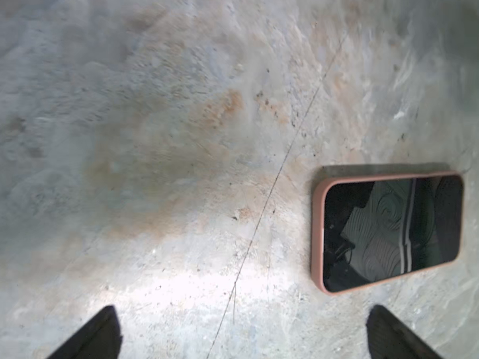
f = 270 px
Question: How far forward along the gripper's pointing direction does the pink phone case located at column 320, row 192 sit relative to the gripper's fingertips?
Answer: Close to 8.6 centimetres.

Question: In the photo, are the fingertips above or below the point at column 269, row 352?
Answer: In the photo, the fingertips are above the point at column 269, row 352.

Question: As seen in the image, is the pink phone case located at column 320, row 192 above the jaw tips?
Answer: Yes.

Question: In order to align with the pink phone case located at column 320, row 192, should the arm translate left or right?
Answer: Hmm, right.

